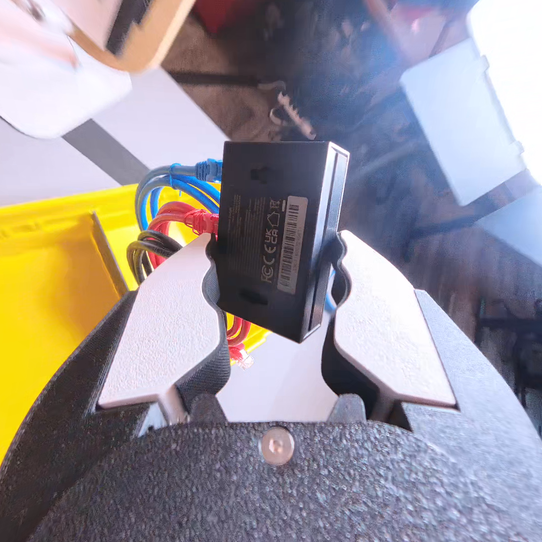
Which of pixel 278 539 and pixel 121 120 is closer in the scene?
pixel 278 539

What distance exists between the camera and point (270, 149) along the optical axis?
0.367 feet

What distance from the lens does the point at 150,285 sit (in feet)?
0.31

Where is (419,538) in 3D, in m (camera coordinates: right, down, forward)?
(0.021, 0.038, 0.042)

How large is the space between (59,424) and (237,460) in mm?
38

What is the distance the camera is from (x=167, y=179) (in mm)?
171

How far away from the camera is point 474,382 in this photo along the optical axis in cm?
6.5

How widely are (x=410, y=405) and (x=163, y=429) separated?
0.05m

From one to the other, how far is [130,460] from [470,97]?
413mm

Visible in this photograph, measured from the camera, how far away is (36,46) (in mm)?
321

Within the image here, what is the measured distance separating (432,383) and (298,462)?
3.7 cm

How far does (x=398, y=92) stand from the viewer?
1473 mm

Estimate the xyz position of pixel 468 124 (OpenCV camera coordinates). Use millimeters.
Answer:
(228, -171, 302)

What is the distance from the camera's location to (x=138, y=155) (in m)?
0.38

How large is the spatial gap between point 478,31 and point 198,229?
350 millimetres

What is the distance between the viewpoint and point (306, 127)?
59.61 inches

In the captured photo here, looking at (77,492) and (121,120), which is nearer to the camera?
(77,492)

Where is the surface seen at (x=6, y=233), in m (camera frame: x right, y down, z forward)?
(-0.234, -0.036, 0.248)

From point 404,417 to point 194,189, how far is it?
5.99 inches

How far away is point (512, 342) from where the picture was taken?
3.04 metres
